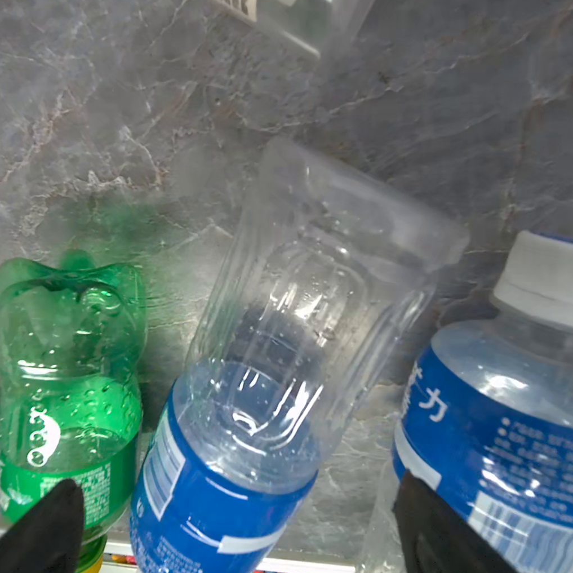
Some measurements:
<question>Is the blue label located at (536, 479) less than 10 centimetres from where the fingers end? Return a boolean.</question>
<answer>true</answer>
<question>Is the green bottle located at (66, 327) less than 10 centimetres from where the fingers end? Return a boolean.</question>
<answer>true</answer>
